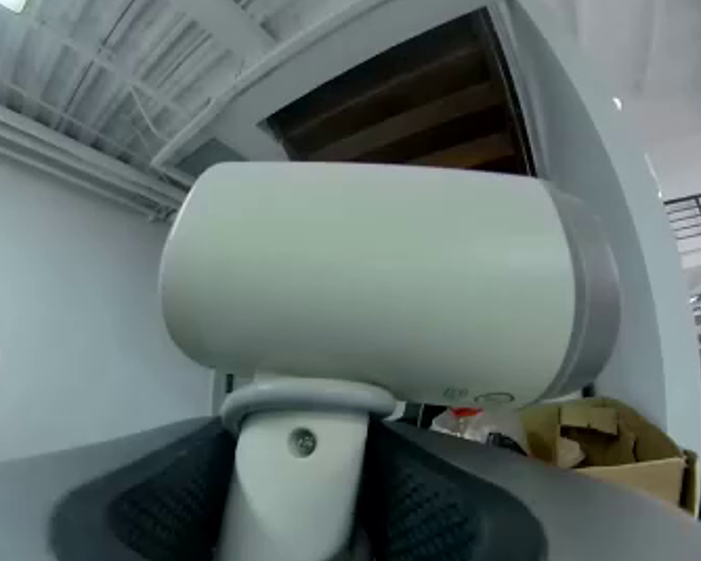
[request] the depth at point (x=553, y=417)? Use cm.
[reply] Its depth is about 82.9 centimeters.
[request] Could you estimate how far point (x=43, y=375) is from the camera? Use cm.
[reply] About 145.6 centimeters.
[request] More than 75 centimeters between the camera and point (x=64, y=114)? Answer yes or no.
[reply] yes
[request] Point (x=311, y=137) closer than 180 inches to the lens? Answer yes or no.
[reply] yes
